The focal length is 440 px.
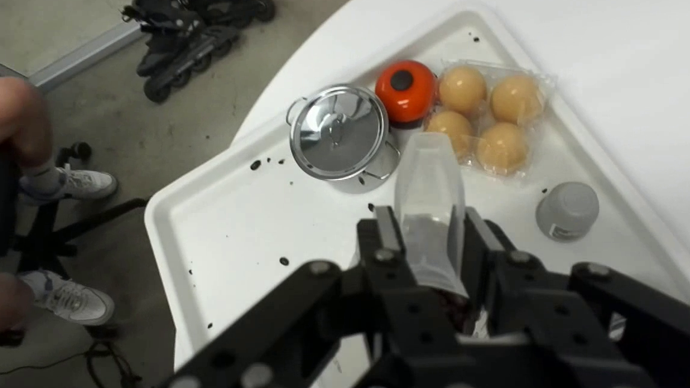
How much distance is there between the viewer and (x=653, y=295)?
113 mm

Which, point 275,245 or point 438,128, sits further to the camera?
point 275,245

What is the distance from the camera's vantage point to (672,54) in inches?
15.95

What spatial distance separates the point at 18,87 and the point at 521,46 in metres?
1.12

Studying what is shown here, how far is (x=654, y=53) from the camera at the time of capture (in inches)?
16.17

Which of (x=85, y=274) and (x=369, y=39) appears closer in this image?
(x=369, y=39)

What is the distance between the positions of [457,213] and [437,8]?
39.7 cm

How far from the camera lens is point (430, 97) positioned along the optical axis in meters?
0.42

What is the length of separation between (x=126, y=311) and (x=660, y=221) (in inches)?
58.87

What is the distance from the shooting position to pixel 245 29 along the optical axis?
1562mm

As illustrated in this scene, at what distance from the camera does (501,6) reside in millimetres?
471

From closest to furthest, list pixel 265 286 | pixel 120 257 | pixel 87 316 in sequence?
pixel 265 286 → pixel 87 316 → pixel 120 257

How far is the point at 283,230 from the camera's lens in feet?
1.59

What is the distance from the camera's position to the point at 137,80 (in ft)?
5.44

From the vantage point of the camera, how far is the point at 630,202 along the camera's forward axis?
14.60 inches

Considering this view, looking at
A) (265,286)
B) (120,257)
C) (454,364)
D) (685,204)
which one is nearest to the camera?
(454,364)

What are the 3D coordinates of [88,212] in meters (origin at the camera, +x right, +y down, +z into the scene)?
(-0.917, 0.066, 1.569)

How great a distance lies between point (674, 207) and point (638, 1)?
0.672ft

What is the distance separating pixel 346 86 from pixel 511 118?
0.491 feet

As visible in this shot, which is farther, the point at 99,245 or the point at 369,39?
the point at 99,245

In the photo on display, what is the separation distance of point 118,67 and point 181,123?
0.42 metres

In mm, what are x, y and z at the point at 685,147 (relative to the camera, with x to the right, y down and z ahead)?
(293, -40, 382)

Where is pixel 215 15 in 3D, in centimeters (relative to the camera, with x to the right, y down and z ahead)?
(-44.6, -61.4, 150.3)
